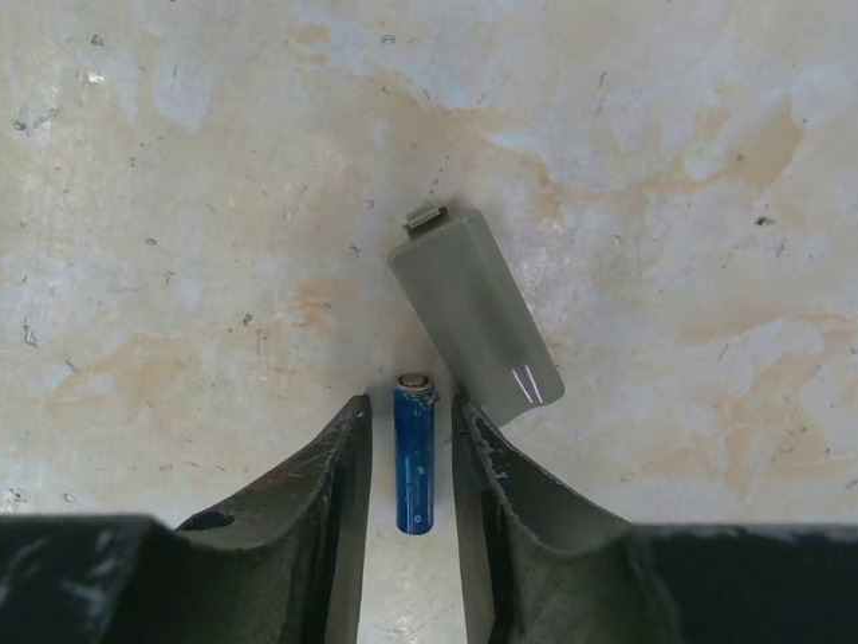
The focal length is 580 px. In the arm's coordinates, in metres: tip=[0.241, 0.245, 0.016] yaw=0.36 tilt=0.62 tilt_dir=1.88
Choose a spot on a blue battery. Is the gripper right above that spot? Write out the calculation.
Blue battery: at (413, 396)
Going straight down, the gripper lands at: (412, 405)
Error right in the image ≈ 0.000 m
Error up in the image ≈ 0.004 m
Image right, in the arm's axes = (cos(yaw), sin(yaw)) = (cos(0.36), sin(0.36)) = (0.936, 0.352)
Image up, in the arm's axes = (-sin(yaw), cos(yaw)) = (-0.352, 0.936)
Move = error right * image right + error up * image up = 0.000 * (0.936, 0.352) + 0.004 * (-0.352, 0.936) = (-0.001, 0.004) m
Goal = tip + move = (0.241, 0.245) + (-0.001, 0.004) = (0.240, 0.249) m
Distance to move = sqrt((-0.001)^2 + 0.004^2) = 0.004 m
Lined up (within 0.02 m)? 0.004 < 0.02, so yes
